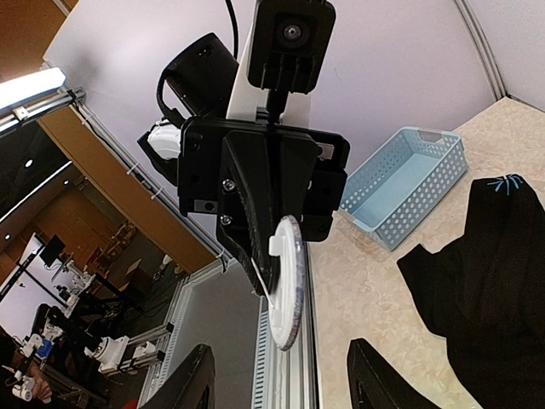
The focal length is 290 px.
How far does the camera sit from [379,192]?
2.294 feet

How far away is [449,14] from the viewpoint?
1.802ft

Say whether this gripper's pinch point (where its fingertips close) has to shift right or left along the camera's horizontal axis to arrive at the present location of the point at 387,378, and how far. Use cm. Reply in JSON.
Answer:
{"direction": "right", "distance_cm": 2.9}

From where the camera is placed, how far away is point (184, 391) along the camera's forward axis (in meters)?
0.062

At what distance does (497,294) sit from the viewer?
0.859ft

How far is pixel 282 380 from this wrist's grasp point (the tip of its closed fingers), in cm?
46.4

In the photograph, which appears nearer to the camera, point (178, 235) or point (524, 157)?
point (524, 157)

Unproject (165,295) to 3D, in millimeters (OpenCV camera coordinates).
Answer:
(-1232, 1015, 3018)

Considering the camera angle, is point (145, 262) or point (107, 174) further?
point (145, 262)

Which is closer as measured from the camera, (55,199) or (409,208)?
(409,208)

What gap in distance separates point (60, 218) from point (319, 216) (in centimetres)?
541.5

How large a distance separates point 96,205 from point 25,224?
1.417m

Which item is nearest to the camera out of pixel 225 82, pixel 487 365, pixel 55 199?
pixel 225 82

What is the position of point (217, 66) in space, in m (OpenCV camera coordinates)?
(-0.043, -0.104, 0.198)

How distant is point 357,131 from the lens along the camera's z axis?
736 millimetres

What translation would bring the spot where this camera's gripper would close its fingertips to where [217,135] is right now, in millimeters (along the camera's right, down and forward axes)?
(-30, -89, 51)

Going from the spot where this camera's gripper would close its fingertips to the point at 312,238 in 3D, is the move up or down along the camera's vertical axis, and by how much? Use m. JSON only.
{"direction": "up", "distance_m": 0.032}

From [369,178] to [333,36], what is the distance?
36.5 centimetres

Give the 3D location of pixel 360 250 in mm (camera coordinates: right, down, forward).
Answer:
(185, 96, 603)

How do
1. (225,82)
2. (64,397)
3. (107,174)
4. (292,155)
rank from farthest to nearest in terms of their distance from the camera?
(64,397) > (107,174) > (225,82) > (292,155)

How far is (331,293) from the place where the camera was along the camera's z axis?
22.25 inches

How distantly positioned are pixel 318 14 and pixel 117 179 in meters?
1.697

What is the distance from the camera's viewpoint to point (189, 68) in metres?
0.192

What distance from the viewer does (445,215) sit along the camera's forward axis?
0.507 meters

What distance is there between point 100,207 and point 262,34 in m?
5.549

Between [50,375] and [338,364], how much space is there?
10.353 ft

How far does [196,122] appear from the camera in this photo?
0.143 m
